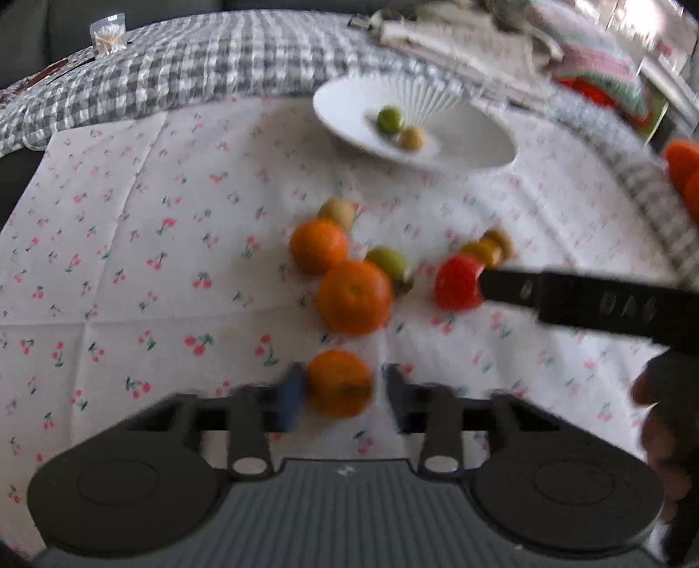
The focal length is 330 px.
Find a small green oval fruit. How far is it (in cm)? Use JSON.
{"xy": [389, 261], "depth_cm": 20.2}
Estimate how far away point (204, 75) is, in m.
0.315
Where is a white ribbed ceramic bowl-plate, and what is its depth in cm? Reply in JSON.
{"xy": [464, 139], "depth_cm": 32.0}
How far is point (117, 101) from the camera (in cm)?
29.1
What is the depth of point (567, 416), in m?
0.173
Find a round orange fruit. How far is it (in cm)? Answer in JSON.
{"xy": [355, 294], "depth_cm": 17.2}
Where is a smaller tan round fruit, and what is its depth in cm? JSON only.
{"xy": [336, 209], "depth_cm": 22.2}
